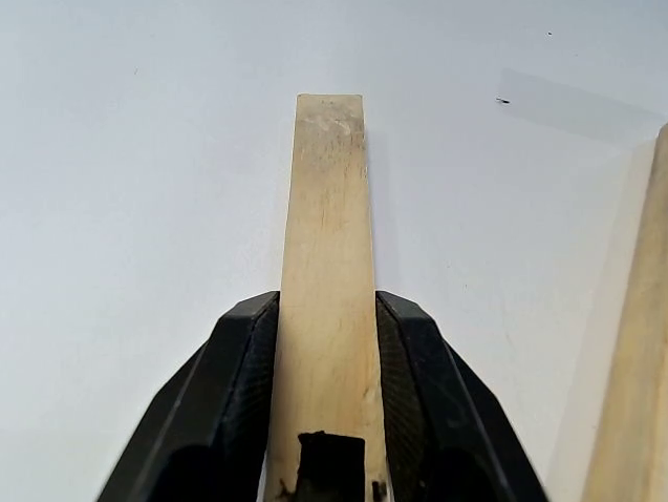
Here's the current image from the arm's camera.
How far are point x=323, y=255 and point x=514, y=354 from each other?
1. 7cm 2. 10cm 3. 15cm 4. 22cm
1
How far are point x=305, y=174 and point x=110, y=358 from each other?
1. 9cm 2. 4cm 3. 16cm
1
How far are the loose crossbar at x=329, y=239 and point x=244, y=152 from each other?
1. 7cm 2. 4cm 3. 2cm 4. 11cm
1
